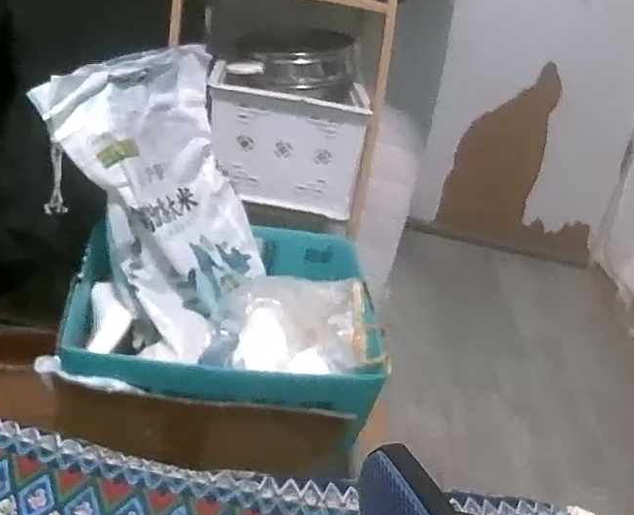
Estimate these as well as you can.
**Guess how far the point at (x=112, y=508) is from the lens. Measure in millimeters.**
394

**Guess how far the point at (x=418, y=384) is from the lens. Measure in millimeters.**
1199

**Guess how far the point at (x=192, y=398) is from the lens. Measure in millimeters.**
597

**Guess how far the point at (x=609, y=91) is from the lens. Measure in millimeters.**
1582

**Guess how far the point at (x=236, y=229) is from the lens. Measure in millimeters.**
748

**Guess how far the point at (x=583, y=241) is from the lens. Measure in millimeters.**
1824

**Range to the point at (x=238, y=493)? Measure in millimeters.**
424

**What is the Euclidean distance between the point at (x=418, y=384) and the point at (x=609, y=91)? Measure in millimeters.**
1066

